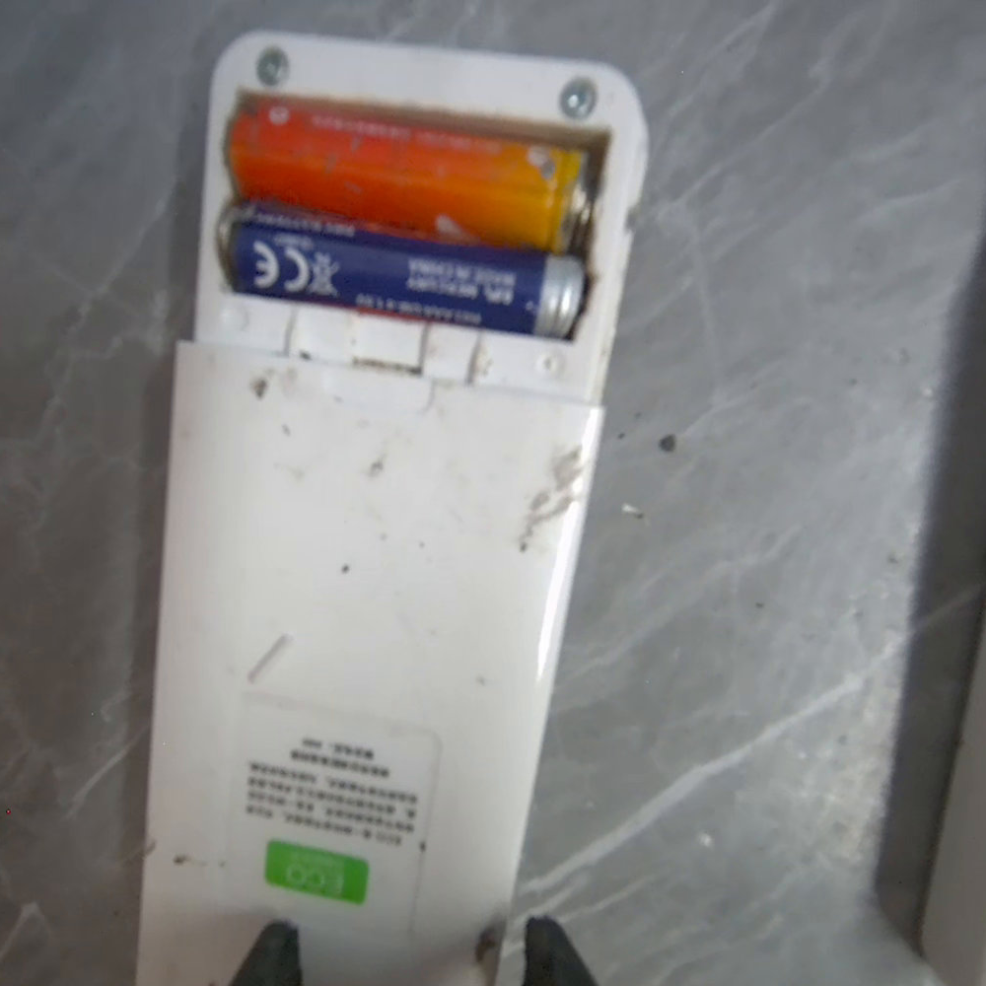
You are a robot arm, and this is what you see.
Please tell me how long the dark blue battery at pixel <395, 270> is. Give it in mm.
46mm
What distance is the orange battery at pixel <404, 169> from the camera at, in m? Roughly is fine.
0.08m
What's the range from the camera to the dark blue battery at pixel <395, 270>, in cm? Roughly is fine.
8cm
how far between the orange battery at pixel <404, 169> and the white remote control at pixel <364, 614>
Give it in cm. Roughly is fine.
5cm
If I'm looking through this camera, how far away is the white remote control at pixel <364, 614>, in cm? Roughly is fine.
9cm
